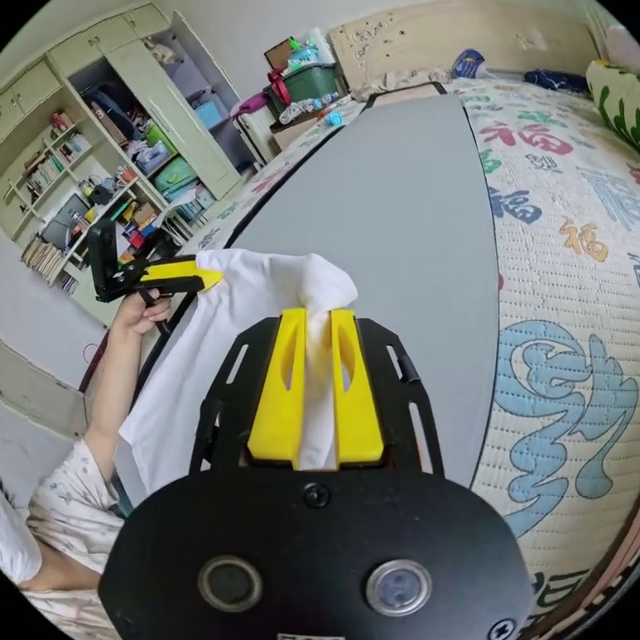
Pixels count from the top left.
Compute the norm of the vector from the surface at (488, 452) to the surface at (145, 168). Answer in a sentence.
The distance is about 277.6 cm.
distance from camera to the surface at (488, 452)? Answer in a sentence.
The surface at (488, 452) sits about 12.5 cm away.
How far into the scene is the surface at (130, 175), counting from the camera? Tell me briefly.
About 149.2 cm.
Using depth, how far is the surface at (512, 204) from the surface at (282, 136)? Tell me briefly.
194.4 cm
Give me the range from the camera to the surface at (512, 204). Tell me briefly.
About 23.0 cm from the camera.
Quick sanity check: the surface at (302, 181) more than 80 cm out from the camera?
no
